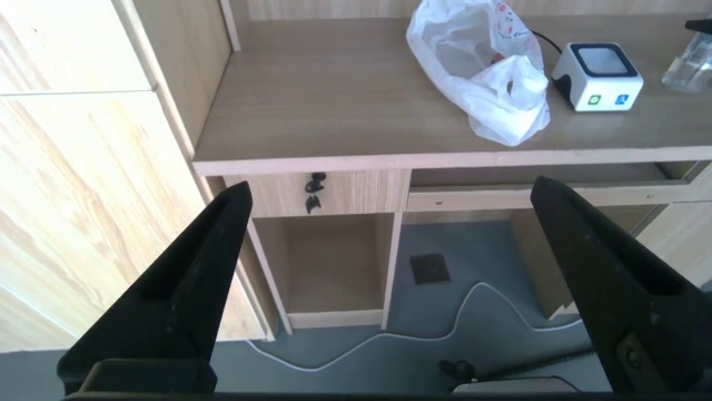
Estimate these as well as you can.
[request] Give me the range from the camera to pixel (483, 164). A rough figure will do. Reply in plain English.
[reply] The z-distance from the camera to pixel (483, 164) is 22 in.
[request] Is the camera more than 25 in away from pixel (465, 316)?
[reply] Yes
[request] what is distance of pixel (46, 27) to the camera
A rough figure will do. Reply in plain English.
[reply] Measured from the camera, pixel (46, 27) is 15 in away.
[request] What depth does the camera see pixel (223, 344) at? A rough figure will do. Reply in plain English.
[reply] From the lens, pixel (223, 344) is about 40 in away.
